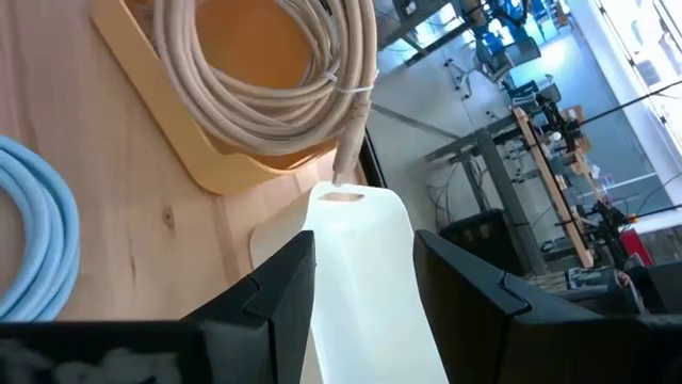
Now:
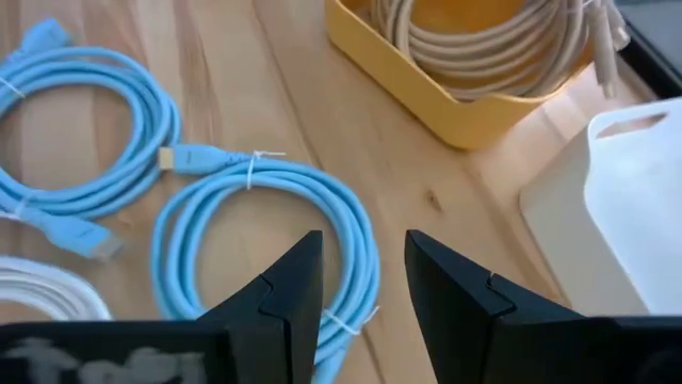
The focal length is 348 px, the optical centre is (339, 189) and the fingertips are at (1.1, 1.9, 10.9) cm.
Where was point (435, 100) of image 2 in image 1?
[194, 140]
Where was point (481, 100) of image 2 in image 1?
[234, 156]
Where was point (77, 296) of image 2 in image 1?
out of view
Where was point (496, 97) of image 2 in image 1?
[246, 158]
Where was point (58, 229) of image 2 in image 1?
out of view
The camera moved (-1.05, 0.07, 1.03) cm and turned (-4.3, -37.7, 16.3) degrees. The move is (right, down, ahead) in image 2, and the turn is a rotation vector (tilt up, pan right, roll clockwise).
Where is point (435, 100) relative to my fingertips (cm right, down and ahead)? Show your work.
Match in image 1: (194, 140)
Lens distortion: too large to triangulate
Depth: about 24.6 cm
Right of the camera = (x - centre x) * depth / focal length = (435 - 339) * 24.6 / 348 = 6.8 cm
Down from the camera = (y - centre y) * depth / focal length = (100 - 189) * 24.6 / 348 = -6.3 cm
From the fingertips = (right, down, depth) - fingertips = (6.8, -6.3, 24.6) - (1.1, 1.9, 10.9) = (5.7, -8.2, 13.7) cm
Is that point where the fingertips would close? no
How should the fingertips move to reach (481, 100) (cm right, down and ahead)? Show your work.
Match in image 1: (234, 156)
Lens distortion: too large to triangulate
Depth: about 21.3 cm
Right of the camera = (x - centre x) * depth / focal length = (481 - 339) * 21.3 / 348 = 8.7 cm
Down from the camera = (y - centre y) * depth / focal length = (100 - 189) * 21.3 / 348 = -5.4 cm
From the fingertips = (right, down, depth) - fingertips = (8.7, -5.4, 21.3) - (1.1, 1.9, 10.9) = (7.6, -7.3, 10.4) cm
Is that point where the fingertips would close? no
